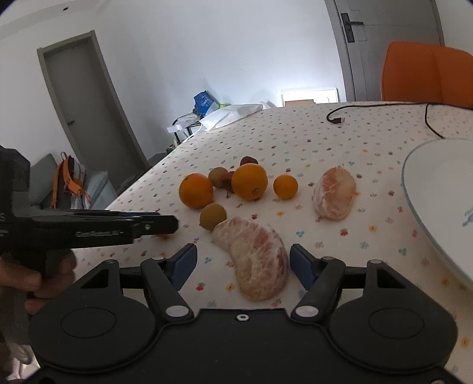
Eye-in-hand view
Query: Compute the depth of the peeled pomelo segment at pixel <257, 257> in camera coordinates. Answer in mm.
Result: 150 millimeters
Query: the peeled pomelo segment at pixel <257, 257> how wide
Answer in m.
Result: 0.04 meters
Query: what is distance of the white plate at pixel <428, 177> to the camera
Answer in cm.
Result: 15 centimeters
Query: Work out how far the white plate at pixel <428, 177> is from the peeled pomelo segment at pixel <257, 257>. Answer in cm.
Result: 17 centimeters
